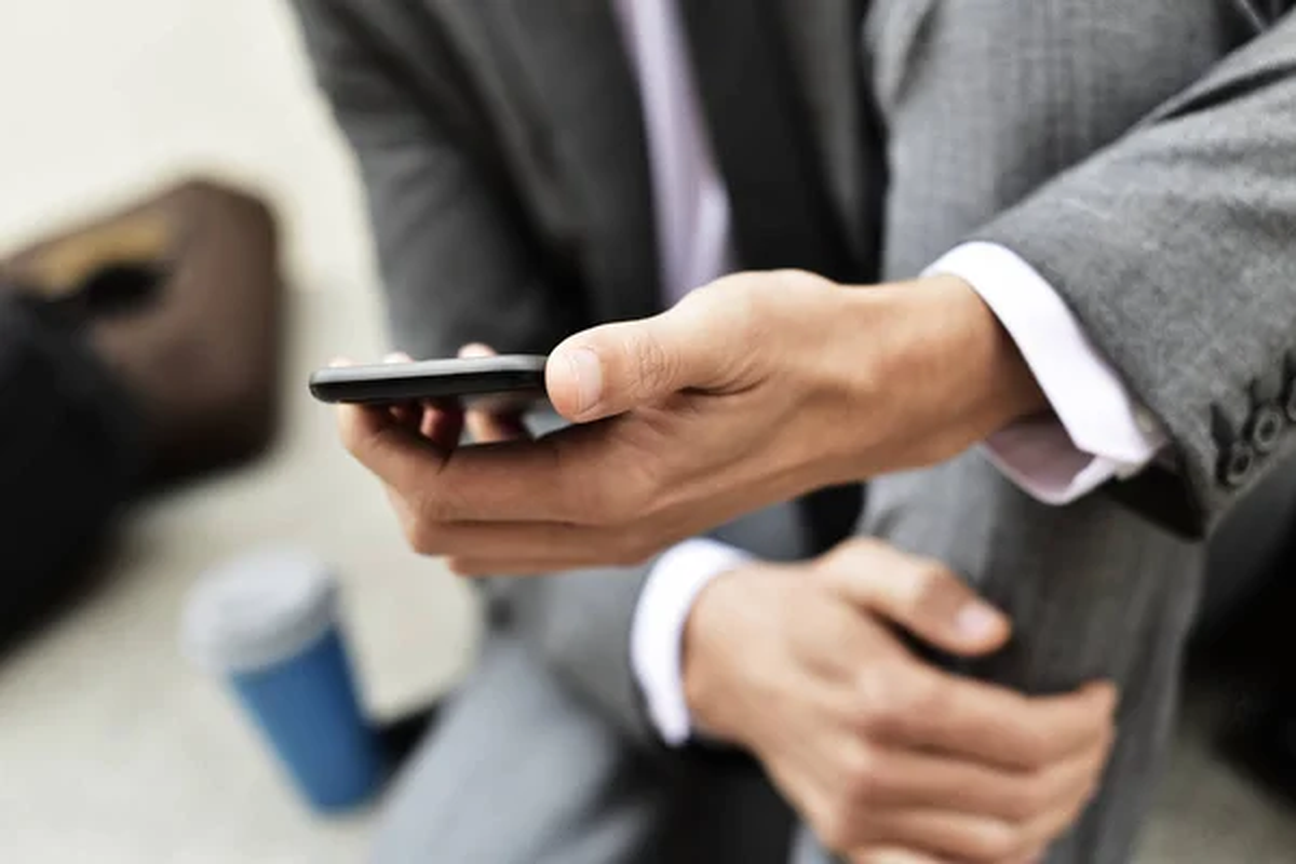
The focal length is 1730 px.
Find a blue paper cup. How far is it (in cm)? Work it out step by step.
Pixel: (288, 670)
Opposite edges: (234, 562), (357, 804)
Apparent span = √((357 - 234)² + (804 - 562)²) = 271 px
Physical span ≈ 14.6 cm
Distance = focal length × physical span / apparent span = 1730 × 14.6 / 271 = 93.2 cm
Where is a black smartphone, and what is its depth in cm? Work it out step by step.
Pixel: (437, 381)
Opposite edges: (312, 385), (543, 379)
Apparent span = √((543 - 312)² + (385 - 379)²) = 231 px
Physical span ≈ 5.8 cm
Distance = focal length × physical span / apparent span = 1730 × 5.8 / 231 = 43.4 cm
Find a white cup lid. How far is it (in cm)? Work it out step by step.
Pixel: (258, 610)
Opposite edges: (182, 642), (335, 579)
Apparent span = √((335 - 182)² + (642 - 579)²) = 165 px
Physical span ≈ 8.8 cm
Distance = focal length × physical span / apparent span = 1730 × 8.8 / 165 = 92.3 cm
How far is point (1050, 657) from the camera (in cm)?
64.2
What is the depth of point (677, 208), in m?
0.774
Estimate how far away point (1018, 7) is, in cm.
58.0
